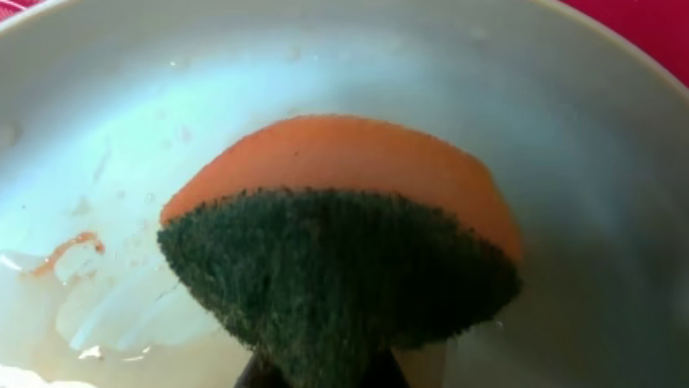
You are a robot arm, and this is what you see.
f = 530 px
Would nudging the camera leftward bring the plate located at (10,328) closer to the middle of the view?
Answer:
yes
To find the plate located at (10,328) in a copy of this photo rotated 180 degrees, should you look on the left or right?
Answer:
right
